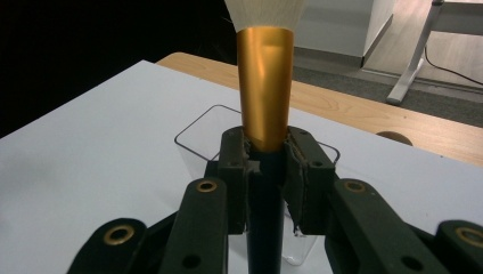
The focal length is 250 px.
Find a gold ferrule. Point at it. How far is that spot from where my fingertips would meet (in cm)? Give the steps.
Where the fingertips would meet: pixel (260, 151), depth ≈ 11.2 cm
Gold ferrule: pixel (265, 42), depth ≈ 7.9 cm
Ahead = object depth − fingertip depth = 7.9 − 11.2 = -3.3 cm
Right of the fingertips ≈ -0.1 cm
Down from the fingertips ≈ -3.6 cm
Distance = √(ahead² + right² + down²) = √((-3.3)² + (-0.1)² + (-3.6)²) = 4.9 cm
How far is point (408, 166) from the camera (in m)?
0.28
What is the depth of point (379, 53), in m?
1.70
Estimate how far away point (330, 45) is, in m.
1.65
